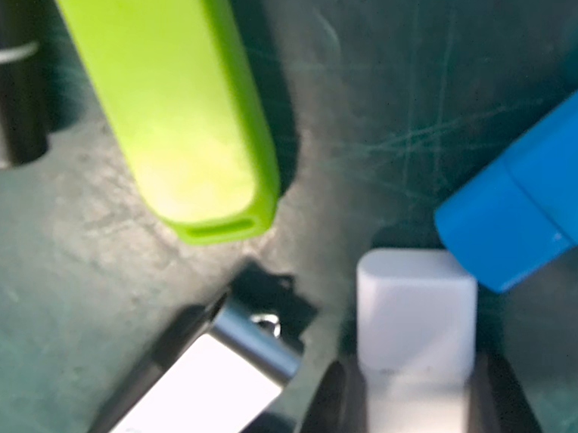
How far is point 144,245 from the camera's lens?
99 mm

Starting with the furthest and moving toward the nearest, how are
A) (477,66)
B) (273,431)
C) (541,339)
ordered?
(273,431) > (541,339) > (477,66)

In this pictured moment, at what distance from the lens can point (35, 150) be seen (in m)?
0.086

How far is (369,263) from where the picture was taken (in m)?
0.086

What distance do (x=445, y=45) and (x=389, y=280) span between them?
0.119 ft

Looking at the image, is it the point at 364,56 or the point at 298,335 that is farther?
the point at 298,335

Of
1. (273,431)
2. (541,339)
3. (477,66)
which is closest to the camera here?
(477,66)

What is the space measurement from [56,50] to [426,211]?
62mm

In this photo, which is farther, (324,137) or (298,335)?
(298,335)

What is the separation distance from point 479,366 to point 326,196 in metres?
0.039

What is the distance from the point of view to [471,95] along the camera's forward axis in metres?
0.071

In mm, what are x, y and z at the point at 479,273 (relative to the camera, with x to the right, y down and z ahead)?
(30, 8, 78)

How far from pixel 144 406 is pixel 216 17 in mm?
68

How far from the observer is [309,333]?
10.2 cm

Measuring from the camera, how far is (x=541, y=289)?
86mm

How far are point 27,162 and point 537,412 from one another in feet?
0.325

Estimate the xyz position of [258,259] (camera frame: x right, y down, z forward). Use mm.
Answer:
(-4, 6, 96)

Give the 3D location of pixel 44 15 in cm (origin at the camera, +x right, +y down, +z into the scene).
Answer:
(-3.5, -2.8, 8.0)

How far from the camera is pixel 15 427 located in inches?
5.17

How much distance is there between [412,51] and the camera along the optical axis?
2.76 inches

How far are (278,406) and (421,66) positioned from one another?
0.237 feet

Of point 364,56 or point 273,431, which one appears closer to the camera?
point 364,56

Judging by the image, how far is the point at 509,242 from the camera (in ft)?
0.243
